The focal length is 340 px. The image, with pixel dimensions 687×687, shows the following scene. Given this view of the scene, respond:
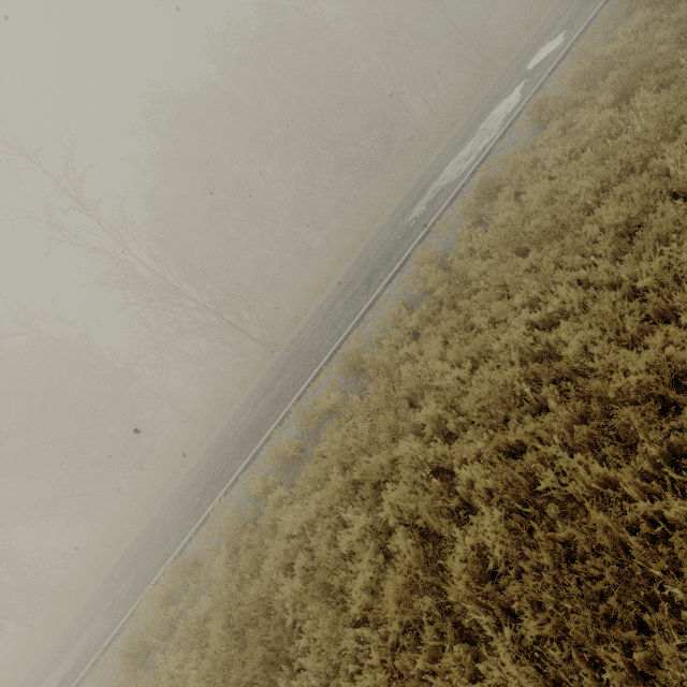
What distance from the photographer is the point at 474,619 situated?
3.29 m

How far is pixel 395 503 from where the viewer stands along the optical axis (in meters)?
4.82

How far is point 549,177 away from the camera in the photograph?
777 cm

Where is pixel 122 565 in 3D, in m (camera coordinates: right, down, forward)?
(-9.63, 9.68, 15.00)

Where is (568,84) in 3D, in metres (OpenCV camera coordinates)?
(6.17, -7.11, 9.42)

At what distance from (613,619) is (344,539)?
333cm

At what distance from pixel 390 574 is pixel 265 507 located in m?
5.36

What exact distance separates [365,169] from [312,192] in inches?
216

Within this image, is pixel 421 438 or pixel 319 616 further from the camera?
pixel 421 438

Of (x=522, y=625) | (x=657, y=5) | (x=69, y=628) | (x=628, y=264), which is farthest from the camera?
(x=69, y=628)

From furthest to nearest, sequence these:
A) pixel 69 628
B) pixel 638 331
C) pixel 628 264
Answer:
pixel 69 628 → pixel 628 264 → pixel 638 331

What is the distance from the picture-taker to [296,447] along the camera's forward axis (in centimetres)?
902

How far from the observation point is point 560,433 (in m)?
3.80

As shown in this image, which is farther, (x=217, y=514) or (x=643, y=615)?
(x=217, y=514)

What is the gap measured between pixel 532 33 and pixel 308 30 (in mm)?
18130

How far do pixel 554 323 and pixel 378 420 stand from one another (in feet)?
11.2

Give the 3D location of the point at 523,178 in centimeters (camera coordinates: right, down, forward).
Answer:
(422, -387, 806)

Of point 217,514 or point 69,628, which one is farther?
point 69,628

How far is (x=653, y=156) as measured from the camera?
5523 millimetres

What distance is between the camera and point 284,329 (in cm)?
2250

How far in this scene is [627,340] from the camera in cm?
373

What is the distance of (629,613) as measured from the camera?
249 cm
